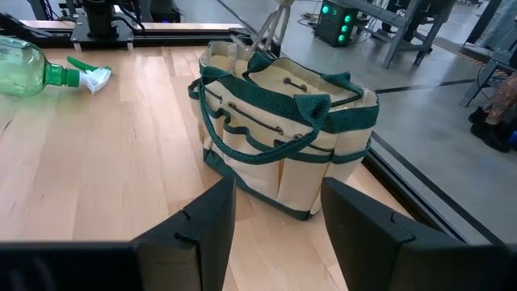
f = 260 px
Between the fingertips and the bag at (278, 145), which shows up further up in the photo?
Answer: The bag at (278, 145)
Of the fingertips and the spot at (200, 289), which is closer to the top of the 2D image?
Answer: The fingertips
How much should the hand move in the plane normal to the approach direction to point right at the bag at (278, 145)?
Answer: 8mm right, 32mm down
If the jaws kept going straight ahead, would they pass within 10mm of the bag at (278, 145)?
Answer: No
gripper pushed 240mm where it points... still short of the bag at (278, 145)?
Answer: No
